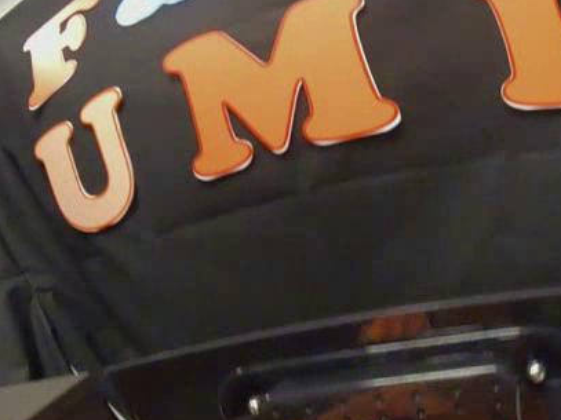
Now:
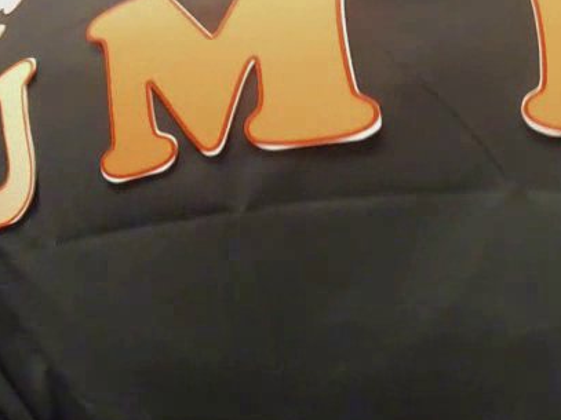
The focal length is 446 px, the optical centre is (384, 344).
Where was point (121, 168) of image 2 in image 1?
[209, 169]
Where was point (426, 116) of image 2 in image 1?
[431, 108]
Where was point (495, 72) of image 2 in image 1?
[476, 68]
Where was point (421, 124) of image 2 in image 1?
[428, 114]
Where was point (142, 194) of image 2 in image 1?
[227, 187]
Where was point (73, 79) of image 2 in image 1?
[157, 103]
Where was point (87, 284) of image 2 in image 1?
[182, 266]
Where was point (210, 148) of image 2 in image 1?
[278, 147]
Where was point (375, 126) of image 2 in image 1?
[397, 119]
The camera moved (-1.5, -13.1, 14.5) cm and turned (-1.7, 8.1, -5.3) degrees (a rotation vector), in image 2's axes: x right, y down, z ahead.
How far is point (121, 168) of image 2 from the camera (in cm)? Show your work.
In image 1: (209, 169)
Lens distortion: too large to triangulate
Depth ≈ 48.4 cm
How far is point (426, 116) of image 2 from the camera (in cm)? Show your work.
In image 1: (431, 108)
Lens distortion: too large to triangulate
Depth ≈ 44.6 cm
